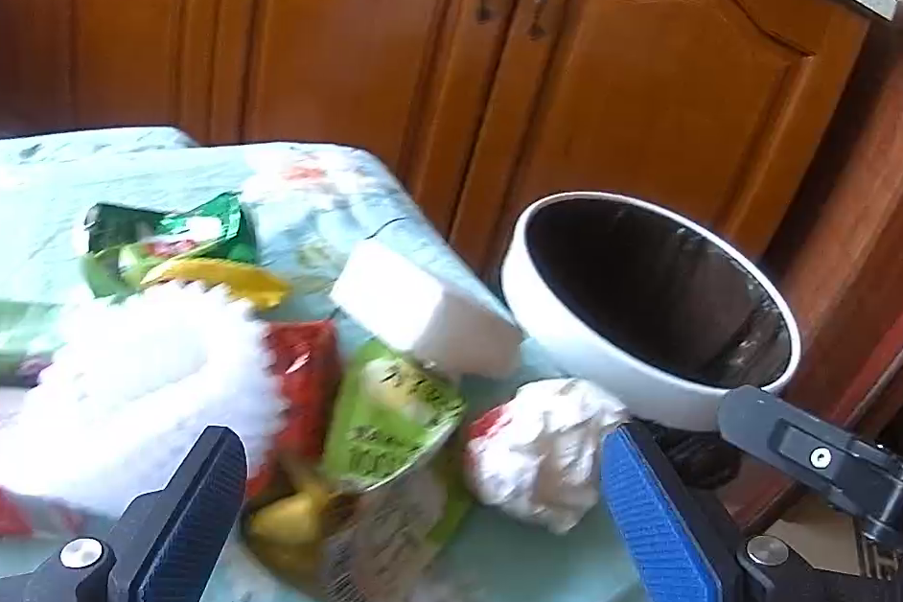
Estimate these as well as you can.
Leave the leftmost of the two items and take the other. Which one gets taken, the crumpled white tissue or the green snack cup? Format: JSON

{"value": "the crumpled white tissue"}

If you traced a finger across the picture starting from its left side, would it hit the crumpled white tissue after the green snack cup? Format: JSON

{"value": "yes"}

